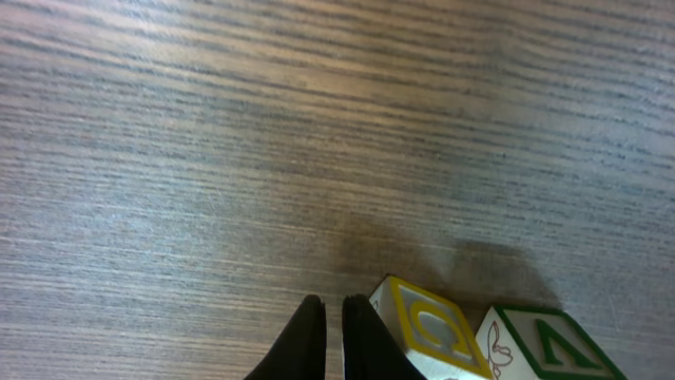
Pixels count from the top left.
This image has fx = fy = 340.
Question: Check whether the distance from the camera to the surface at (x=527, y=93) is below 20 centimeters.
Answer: yes

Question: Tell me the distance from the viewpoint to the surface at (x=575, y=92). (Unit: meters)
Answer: approx. 0.090 meters

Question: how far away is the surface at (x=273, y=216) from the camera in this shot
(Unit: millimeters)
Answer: approx. 100 millimeters

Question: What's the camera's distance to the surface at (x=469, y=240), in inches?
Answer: approx. 4.2 inches

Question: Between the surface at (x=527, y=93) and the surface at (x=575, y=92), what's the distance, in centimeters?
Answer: approx. 1.3 centimeters

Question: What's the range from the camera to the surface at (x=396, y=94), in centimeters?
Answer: approx. 8.8 centimeters

